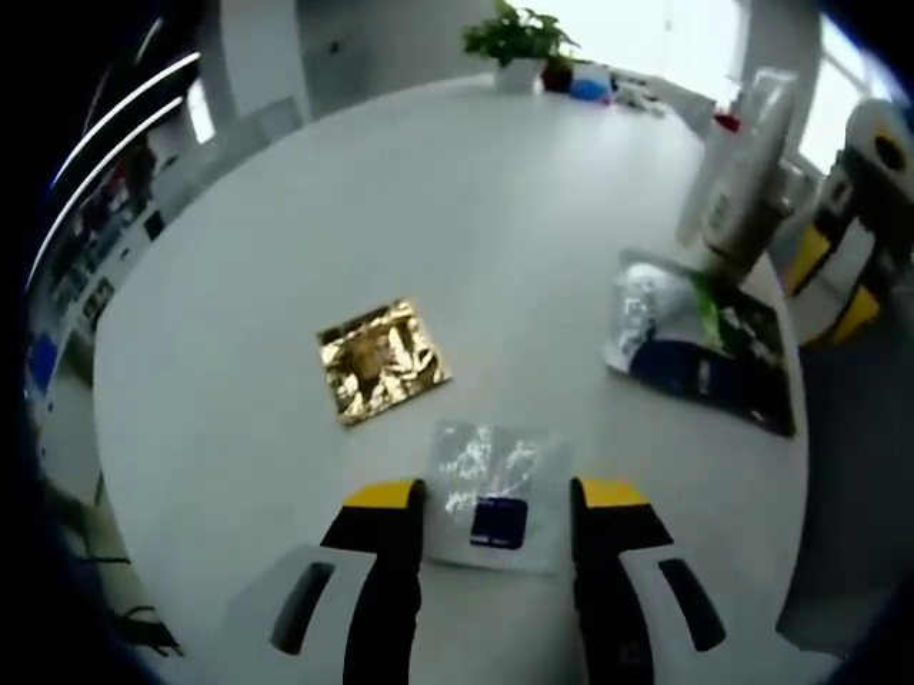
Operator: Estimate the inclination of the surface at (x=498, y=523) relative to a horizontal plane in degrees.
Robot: 4
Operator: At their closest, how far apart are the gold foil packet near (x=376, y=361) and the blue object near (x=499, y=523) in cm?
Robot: 5.9
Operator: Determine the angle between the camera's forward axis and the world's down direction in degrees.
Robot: 35
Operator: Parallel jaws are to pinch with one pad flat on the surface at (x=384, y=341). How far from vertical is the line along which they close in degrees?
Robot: 0
